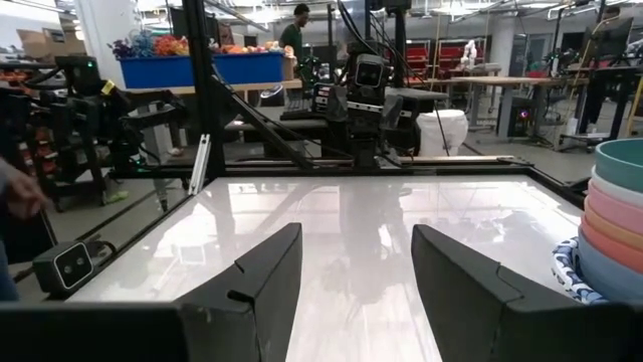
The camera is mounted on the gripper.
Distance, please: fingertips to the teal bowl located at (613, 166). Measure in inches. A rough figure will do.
11
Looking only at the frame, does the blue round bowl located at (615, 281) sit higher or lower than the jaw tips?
lower
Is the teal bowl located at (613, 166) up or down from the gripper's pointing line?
down
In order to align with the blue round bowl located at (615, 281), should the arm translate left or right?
right
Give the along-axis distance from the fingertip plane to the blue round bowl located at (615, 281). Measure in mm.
129
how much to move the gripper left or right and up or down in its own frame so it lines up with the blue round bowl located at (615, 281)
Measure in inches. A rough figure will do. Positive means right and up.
(9, -5)
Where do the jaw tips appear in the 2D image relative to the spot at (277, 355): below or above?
above
